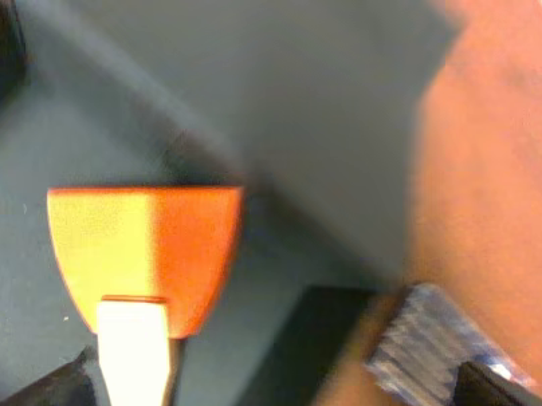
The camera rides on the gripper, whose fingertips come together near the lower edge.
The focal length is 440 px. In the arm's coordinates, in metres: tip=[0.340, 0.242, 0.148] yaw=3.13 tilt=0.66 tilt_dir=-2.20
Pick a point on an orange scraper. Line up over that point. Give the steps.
Orange scraper: at (144, 239)
Going straight down, the gripper lands at: (164, 333)
Error right in the image ≈ -0.010 m
Error up in the image ≈ 0.046 m
Image right, in the arm's axes = (cos(yaw), sin(yaw)) = (cos(3.13), sin(3.13)) = (-1.000, 0.012)
Image up, in the arm's axes = (-sin(yaw), cos(yaw)) = (-0.012, -1.000)
Move = error right × image right + error up × image up = -0.010 × (-1.000, 0.012) + 0.046 × (-0.012, -1.000) = (0.009, -0.046) m
Target = tip + move = (0.340, 0.242) + (0.009, -0.046) = (0.349, 0.196) m
Distance to move = √(0.009² + (-0.046)²) = 0.047 m
Lined up before the move (within 0.02 m)? 0.047 ≥ 0.02, so no
